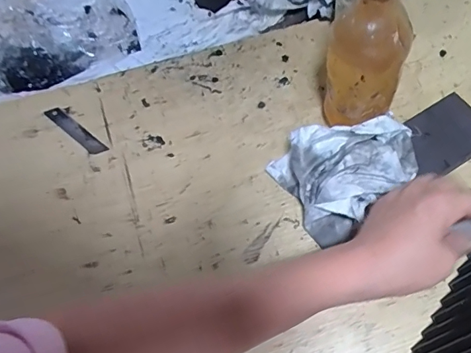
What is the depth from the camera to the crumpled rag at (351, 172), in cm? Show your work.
Opposite edges: (303, 227), (410, 128)
Physical span across the line of sight ~ 14.8 cm
Span in the image = sqrt((410 - 303)**2 + (227 - 128)**2) = 146 px
Focal length ~ 440 px
Distance from the camera = focal length * physical span / span in the image = 440 * 14.8 / 146 = 44.6 cm
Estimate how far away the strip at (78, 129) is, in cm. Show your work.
Opposite edges: (49, 109), (101, 152)
Physical span across the line of sight ~ 8.1 cm
Span in the image = sqrt((101 - 49)**2 + (152 - 109)**2) = 67 px
Distance from the camera = focal length * physical span / span in the image = 440 * 8.1 / 67 = 53.2 cm
